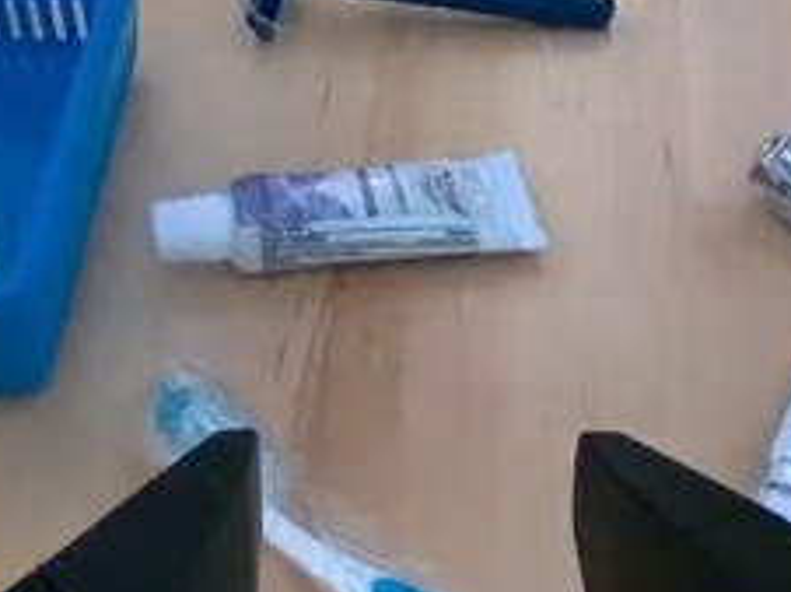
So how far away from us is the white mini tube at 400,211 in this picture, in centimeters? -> 29.3 centimeters
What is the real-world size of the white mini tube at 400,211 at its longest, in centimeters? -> 10.0 centimeters
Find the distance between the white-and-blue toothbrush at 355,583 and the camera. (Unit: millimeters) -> 238 millimeters
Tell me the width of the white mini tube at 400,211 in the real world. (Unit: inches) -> 1.0 inches
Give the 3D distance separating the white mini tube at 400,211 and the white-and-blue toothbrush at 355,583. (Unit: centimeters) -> 10.0 centimeters
